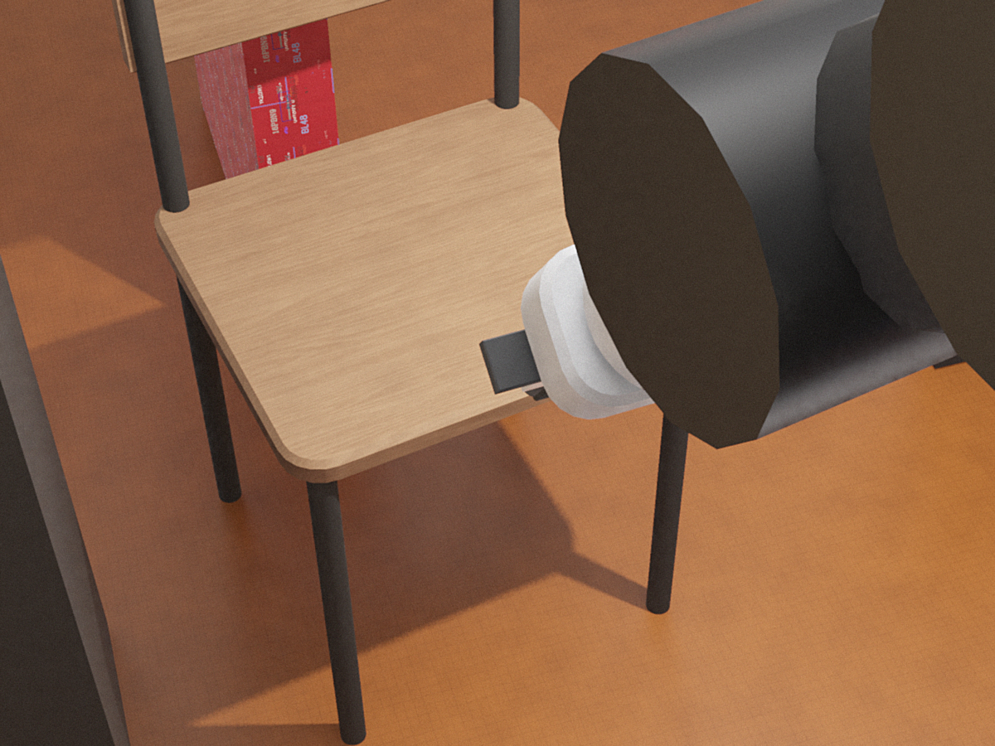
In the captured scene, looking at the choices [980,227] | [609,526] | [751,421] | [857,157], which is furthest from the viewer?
[609,526]

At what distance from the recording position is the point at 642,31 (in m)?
2.745

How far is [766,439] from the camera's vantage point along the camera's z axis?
6.965 ft

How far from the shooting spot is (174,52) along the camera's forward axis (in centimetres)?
161.7

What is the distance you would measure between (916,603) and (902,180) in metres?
1.717

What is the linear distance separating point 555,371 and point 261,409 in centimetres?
105.1

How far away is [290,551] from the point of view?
78.92 inches

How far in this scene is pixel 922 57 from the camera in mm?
287

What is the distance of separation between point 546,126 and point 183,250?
415 mm

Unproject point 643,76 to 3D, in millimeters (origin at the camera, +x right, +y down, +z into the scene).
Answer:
(31, -64, 366)

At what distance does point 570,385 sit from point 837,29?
0.546ft

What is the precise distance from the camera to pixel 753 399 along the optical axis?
372 millimetres

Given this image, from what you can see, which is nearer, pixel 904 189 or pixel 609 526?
pixel 904 189

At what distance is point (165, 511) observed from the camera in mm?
2049

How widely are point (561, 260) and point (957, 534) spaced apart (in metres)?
1.610

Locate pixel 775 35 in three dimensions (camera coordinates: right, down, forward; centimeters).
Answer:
(6.1, -7.4, 36.9)

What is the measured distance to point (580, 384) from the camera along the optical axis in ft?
1.658

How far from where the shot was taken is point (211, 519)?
2040mm

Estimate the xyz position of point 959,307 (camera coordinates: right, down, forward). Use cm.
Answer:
(8.2, -1.2, 30.2)

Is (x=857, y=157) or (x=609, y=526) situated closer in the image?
(x=857, y=157)

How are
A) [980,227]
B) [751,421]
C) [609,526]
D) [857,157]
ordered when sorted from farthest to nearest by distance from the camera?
1. [609,526]
2. [751,421]
3. [857,157]
4. [980,227]

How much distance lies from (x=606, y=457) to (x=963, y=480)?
1.434ft
